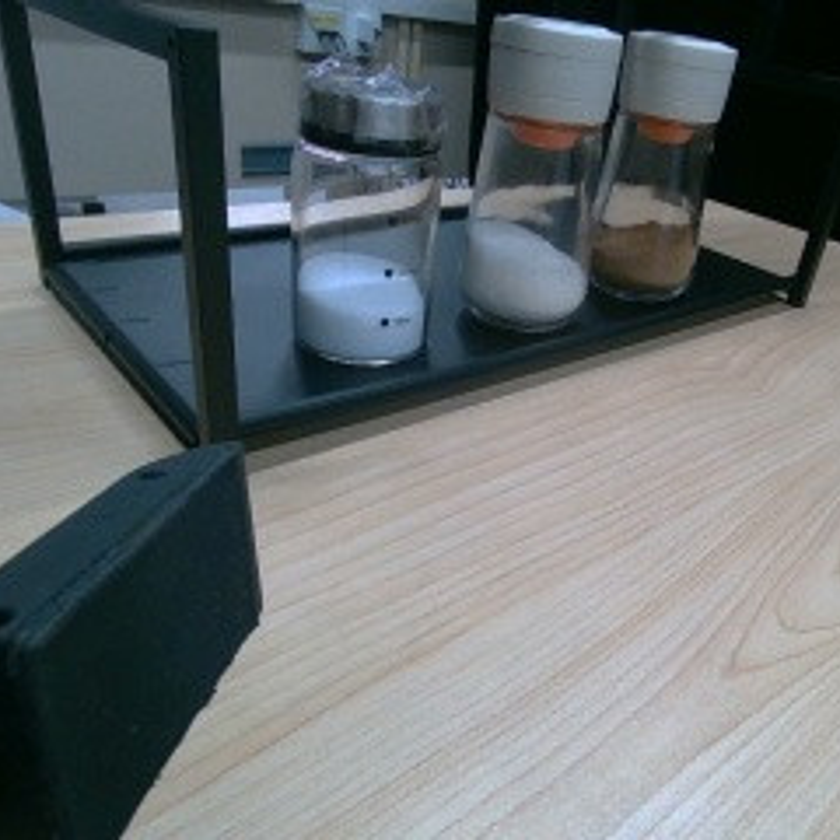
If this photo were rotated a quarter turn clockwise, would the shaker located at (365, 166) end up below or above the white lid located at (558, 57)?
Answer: above
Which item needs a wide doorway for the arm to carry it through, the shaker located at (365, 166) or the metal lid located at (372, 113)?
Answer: the shaker
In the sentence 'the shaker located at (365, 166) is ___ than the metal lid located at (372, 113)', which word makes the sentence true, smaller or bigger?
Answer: bigger
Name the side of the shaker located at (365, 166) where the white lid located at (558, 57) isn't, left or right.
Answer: left
